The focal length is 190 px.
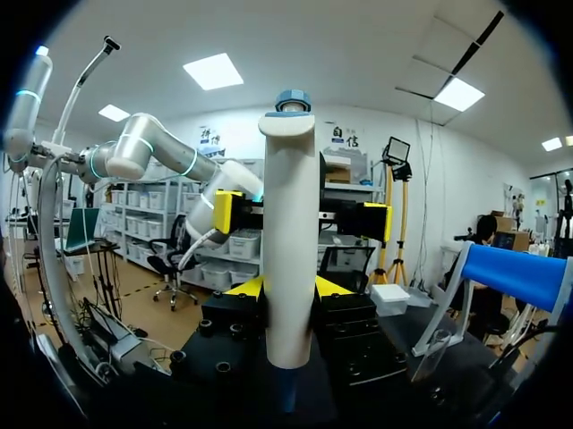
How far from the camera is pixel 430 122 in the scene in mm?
2163

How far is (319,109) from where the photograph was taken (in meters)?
2.398

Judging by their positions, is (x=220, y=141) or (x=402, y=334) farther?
(x=220, y=141)

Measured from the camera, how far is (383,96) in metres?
1.931

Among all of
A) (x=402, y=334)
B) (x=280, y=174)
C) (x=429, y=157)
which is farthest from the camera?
(x=429, y=157)

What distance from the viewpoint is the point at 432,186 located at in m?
2.144

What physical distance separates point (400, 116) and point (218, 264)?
3284mm

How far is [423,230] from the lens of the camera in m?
2.133

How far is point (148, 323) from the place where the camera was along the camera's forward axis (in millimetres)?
1061

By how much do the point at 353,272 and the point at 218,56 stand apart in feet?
8.206

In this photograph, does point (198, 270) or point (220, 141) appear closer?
point (198, 270)

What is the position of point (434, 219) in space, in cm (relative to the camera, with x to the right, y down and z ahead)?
(206.4, 15.3, 212.0)

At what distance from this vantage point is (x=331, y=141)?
235.6cm

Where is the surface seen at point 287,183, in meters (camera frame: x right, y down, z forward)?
(-0.001, -0.010, 0.075)

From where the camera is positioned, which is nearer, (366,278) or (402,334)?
(402,334)

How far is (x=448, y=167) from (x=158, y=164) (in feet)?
13.948

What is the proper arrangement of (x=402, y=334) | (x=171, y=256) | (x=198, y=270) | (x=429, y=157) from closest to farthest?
1. (x=402, y=334)
2. (x=171, y=256)
3. (x=198, y=270)
4. (x=429, y=157)

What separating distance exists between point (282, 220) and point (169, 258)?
176.8 cm

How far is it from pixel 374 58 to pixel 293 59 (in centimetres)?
85.2

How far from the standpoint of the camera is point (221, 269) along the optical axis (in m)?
1.997

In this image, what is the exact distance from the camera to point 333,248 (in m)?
1.282

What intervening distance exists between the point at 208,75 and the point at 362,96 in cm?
198.0

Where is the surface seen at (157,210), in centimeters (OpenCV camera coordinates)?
(-179.6, 2.3, 209.4)
